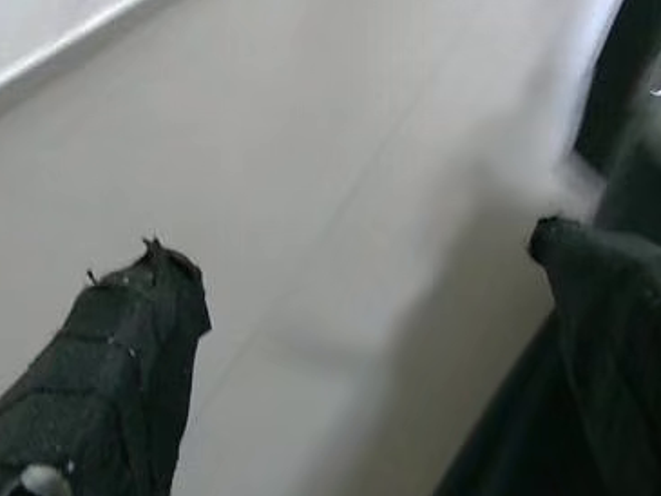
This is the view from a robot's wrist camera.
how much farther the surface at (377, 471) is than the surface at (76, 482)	85.2 cm
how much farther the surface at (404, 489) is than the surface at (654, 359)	83.2 cm
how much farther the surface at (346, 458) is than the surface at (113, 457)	84.9 cm
